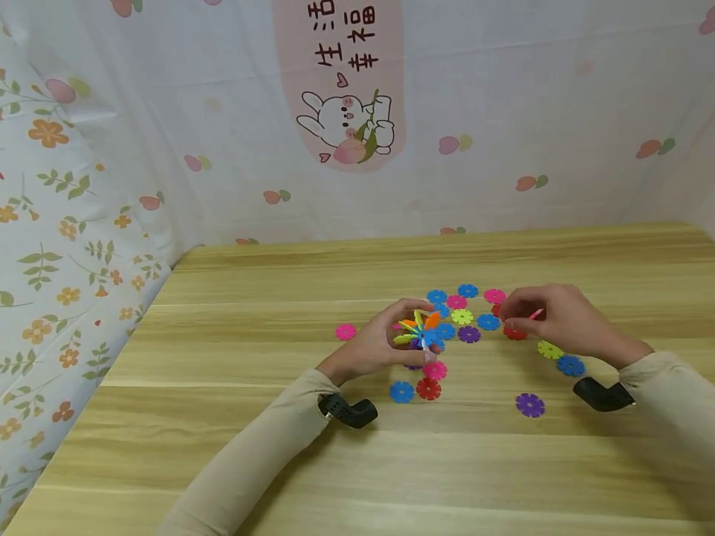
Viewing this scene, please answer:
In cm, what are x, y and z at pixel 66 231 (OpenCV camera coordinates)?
(-43.2, -6.0, 51.0)

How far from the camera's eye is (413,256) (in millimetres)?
668

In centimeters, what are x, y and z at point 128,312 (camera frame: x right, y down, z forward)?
(-40.1, 8.6, 60.3)

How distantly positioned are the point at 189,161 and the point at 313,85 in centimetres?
25.8

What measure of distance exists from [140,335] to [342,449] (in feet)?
1.344

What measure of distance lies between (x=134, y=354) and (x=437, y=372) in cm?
47.7

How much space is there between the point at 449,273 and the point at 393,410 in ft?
0.925

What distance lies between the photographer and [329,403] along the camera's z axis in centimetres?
40.1

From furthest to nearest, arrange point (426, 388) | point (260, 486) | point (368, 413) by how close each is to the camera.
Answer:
point (426, 388), point (368, 413), point (260, 486)

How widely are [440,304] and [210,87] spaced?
0.496m

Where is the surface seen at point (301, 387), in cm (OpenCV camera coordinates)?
(-6.3, 14.8, 38.8)

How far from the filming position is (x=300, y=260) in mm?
693

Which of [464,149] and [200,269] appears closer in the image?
[464,149]

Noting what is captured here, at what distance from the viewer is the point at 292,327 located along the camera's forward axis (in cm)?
56.9

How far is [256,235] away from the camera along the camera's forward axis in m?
0.738

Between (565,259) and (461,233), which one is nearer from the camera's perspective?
(565,259)

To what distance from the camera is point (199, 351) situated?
55.0 cm

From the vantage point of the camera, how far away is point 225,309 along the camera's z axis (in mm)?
615

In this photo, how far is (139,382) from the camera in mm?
510

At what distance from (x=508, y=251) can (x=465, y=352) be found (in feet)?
0.831

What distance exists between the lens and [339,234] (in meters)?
0.722

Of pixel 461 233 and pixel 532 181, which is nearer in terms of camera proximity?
pixel 532 181

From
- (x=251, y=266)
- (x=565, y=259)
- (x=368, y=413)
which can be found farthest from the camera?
(x=251, y=266)
